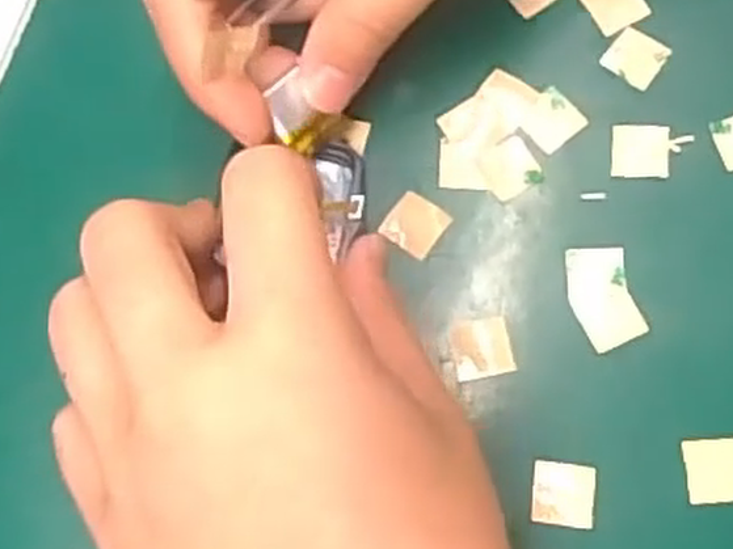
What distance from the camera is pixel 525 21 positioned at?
0.293 metres

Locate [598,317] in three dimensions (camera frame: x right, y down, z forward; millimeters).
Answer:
(62, 11, 268)

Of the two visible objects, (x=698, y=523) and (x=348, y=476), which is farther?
(x=698, y=523)

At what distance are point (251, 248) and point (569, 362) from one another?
0.101 m

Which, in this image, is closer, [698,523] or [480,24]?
[698,523]

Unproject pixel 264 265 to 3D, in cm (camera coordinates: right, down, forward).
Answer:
(-2.0, -0.2, 20.3)

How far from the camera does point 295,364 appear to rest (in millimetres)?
195

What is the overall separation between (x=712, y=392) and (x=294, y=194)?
0.124 meters

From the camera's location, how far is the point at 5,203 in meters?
0.293

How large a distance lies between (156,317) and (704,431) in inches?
5.59

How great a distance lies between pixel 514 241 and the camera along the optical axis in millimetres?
275

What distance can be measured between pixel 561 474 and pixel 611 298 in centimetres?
4.8

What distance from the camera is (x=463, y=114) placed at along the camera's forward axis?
286mm

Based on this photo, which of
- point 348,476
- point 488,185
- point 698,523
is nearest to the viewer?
point 348,476

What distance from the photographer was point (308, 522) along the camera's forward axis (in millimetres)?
195

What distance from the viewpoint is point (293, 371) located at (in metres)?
0.195

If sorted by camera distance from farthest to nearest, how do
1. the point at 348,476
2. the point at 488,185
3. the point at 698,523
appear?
the point at 488,185, the point at 698,523, the point at 348,476

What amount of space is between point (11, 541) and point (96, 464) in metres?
0.059

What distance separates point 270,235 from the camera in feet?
0.684

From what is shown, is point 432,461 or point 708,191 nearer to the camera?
point 432,461

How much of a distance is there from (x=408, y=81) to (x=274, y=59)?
1.69 inches

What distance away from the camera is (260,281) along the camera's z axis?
201mm

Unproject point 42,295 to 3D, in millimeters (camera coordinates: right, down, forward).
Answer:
(-90, 6, 287)
